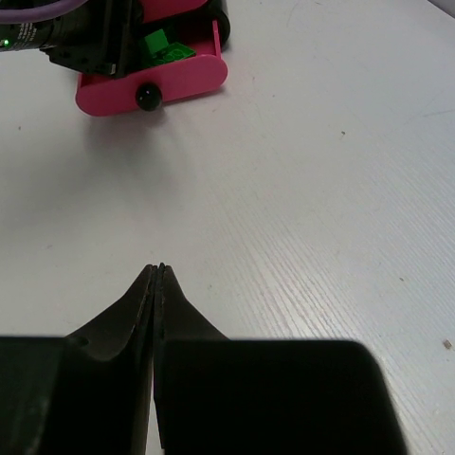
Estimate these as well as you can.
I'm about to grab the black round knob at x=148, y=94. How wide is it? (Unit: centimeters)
2.8 cm
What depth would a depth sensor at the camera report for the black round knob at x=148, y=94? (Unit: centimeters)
40.5 cm
